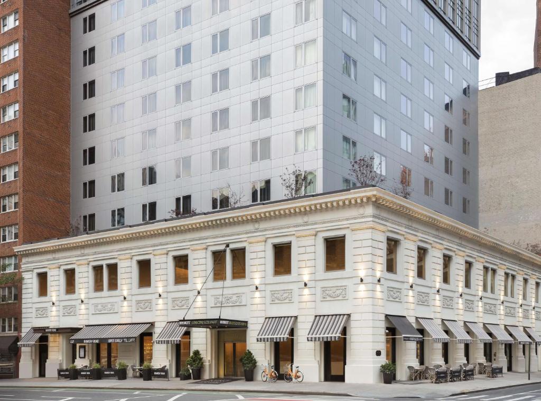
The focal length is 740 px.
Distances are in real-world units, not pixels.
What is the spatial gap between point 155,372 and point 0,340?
22.6 m

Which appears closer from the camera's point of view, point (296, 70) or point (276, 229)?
point (276, 229)

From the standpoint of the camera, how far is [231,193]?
62.2 m

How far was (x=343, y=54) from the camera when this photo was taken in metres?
60.0

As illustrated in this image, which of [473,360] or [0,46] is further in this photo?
[0,46]

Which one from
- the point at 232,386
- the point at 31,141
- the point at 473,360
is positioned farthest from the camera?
the point at 31,141

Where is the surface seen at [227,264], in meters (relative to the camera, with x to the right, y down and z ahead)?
(-2.76, 4.08, 47.25)

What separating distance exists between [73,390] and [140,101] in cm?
3357

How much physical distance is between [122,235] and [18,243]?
16912mm

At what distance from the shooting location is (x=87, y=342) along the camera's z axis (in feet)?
172

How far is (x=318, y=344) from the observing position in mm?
42281

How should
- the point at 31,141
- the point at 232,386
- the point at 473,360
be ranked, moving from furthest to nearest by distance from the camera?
the point at 31,141, the point at 473,360, the point at 232,386

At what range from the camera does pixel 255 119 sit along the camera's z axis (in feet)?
201

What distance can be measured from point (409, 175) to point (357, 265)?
30.5 meters

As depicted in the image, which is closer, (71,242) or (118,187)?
(71,242)

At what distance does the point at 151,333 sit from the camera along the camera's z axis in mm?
51250

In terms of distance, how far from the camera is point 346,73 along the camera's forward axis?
198 ft

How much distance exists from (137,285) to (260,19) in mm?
24716

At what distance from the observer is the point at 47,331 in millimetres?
56469

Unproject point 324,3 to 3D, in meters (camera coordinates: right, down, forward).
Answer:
(4.20, -15.36, 57.72)

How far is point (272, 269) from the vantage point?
44906 millimetres

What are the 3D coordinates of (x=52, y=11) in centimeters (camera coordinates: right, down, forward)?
(-2198, -1905, 7438)

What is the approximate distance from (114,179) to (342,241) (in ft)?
115
